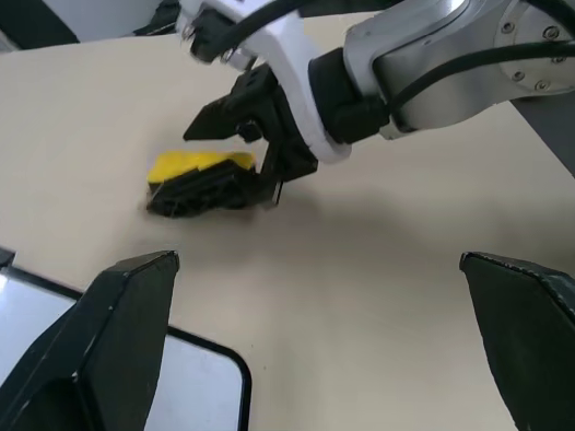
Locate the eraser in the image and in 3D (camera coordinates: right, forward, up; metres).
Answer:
(203, 181), at (-0.051, 0.263, 0.021)

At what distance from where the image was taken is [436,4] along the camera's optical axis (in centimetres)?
19.8

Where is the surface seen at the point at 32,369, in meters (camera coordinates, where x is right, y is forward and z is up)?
(-0.035, 0.058, -0.021)

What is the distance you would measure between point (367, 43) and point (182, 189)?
0.14 metres

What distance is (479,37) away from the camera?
0.623 feet

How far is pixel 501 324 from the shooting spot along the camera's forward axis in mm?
85

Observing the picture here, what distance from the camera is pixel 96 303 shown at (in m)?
0.07

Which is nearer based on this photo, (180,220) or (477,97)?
(477,97)

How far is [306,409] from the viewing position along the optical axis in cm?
18.6

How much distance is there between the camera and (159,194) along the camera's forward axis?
0.902ft

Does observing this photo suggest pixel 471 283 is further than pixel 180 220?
No

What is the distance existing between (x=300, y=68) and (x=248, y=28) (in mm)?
39

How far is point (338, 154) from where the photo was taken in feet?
0.77

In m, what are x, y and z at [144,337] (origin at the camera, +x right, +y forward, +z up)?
(-0.026, 0.079, -0.023)

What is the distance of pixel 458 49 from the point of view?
19.5 centimetres

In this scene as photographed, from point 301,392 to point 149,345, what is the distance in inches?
5.03

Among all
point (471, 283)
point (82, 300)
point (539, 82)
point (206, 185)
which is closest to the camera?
point (82, 300)

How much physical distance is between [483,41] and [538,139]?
6.38 inches
